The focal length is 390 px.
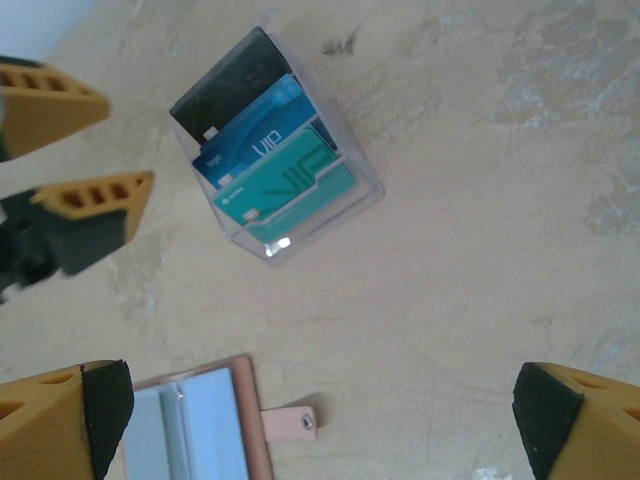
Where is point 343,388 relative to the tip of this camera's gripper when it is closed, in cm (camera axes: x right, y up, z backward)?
(1.7, -6.9, -17.4)

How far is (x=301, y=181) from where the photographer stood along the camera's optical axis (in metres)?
0.27

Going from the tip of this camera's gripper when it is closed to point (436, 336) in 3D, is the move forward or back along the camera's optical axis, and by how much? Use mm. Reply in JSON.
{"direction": "forward", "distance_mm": 150}

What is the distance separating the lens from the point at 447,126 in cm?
25.9

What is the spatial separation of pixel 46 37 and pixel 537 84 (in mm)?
672

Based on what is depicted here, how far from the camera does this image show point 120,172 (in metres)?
0.42

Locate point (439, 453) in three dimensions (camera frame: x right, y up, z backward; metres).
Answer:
(0.073, -0.129, -0.234)

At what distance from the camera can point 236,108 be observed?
0.908 feet

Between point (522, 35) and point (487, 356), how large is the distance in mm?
198

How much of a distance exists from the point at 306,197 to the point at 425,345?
0.415ft

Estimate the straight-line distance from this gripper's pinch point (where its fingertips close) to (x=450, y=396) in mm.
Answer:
173

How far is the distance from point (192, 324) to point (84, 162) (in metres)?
0.26

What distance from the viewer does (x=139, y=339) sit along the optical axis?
0.37 metres

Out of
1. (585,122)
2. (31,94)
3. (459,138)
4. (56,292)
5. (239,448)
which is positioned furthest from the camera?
(56,292)

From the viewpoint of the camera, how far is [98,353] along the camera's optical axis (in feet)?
1.31

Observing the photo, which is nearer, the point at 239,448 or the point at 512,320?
the point at 512,320

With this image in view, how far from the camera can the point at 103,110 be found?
0.764ft

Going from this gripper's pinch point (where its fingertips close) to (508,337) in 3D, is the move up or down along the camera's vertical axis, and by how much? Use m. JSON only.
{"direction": "down", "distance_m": 0.023}

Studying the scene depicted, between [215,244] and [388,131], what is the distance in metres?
0.17

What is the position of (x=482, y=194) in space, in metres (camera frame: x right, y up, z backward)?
(0.102, 0.027, -0.242)

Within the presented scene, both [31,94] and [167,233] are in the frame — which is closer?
[31,94]

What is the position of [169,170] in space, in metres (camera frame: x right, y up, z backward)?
(-0.146, 0.066, -0.386)

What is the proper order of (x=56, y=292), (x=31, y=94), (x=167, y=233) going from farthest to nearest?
(x=56, y=292), (x=167, y=233), (x=31, y=94)

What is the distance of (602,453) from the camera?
6.6 centimetres

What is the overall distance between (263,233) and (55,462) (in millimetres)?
233

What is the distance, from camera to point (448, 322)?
0.24m

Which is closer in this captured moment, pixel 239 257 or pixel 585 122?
pixel 585 122
